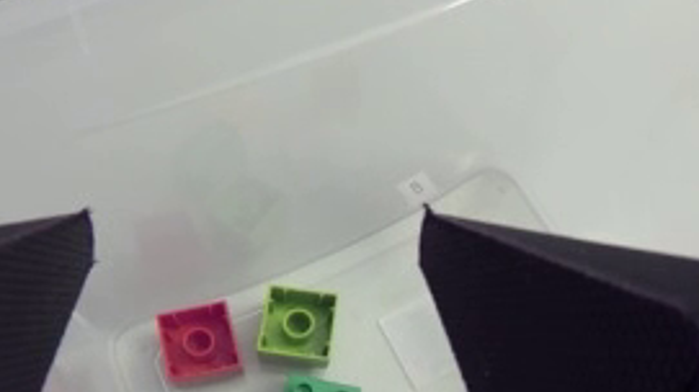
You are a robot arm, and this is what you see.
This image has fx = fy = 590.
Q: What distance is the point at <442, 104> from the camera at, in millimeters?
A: ~250 mm
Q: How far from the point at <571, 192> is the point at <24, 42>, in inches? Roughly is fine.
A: ~11 in
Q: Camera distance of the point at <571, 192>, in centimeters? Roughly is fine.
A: ~32 cm
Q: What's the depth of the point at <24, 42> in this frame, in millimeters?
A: ~122 mm
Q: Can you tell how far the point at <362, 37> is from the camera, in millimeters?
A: ~187 mm
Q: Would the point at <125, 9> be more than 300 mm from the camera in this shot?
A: no
